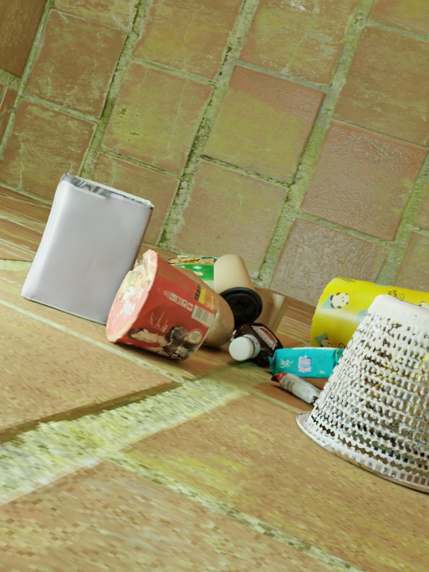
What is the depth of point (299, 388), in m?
1.067
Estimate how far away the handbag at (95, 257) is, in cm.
110.2
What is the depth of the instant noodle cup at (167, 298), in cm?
101.2
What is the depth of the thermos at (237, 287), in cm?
134.1
